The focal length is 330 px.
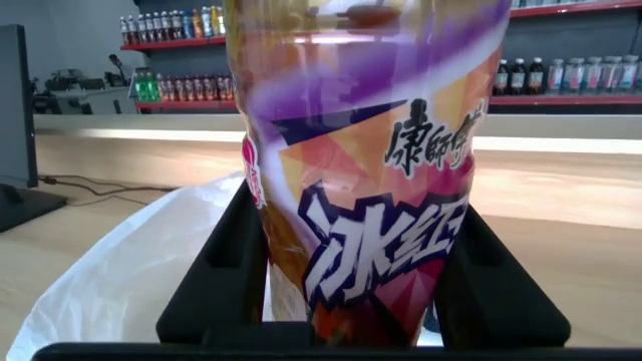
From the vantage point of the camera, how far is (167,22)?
209.5 centimetres

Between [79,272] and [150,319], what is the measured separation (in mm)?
93

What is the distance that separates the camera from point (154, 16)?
208.3 cm

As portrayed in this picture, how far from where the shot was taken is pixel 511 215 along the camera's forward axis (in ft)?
1.678

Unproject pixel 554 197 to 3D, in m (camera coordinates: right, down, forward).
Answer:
(0.353, 0.026, 0.481)

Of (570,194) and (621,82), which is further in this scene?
(621,82)

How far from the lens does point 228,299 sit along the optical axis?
70mm

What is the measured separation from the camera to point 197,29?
82.44 inches

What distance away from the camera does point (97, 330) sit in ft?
0.933

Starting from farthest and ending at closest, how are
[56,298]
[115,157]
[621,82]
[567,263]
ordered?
[621,82], [115,157], [567,263], [56,298]

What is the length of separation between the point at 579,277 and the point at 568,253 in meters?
0.049

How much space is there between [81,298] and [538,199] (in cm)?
57.9

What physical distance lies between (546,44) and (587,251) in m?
1.692

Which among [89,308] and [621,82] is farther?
[621,82]

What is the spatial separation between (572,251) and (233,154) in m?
0.568

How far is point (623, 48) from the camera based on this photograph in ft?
5.143

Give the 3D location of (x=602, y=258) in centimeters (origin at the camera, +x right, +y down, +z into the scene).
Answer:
(35.9, 9.9, 40.6)

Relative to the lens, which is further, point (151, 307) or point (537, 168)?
point (537, 168)

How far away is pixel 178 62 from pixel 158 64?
6.10 inches

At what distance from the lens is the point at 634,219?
1.504ft

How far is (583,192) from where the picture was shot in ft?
1.528

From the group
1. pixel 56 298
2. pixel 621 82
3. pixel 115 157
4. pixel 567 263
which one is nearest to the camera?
pixel 56 298

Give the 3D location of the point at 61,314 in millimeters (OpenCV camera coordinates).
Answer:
(-203, 107, 256)
